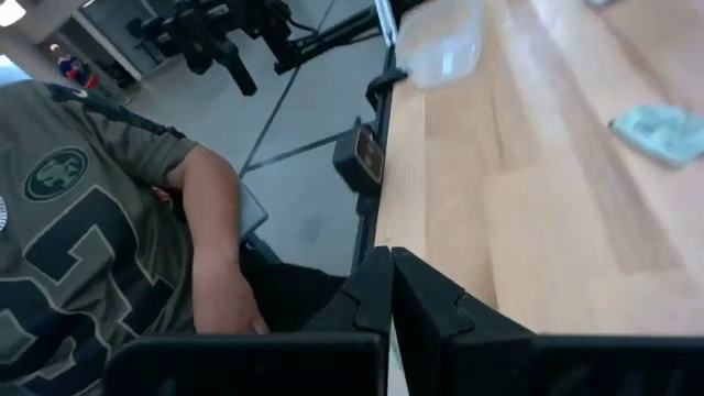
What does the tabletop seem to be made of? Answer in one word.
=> wood
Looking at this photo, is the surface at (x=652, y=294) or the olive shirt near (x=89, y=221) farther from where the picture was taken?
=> the olive shirt near (x=89, y=221)
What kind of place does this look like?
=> an indoor workspace
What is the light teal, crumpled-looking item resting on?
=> the wooden tabletop
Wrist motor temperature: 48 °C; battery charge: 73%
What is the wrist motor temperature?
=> 48 °C
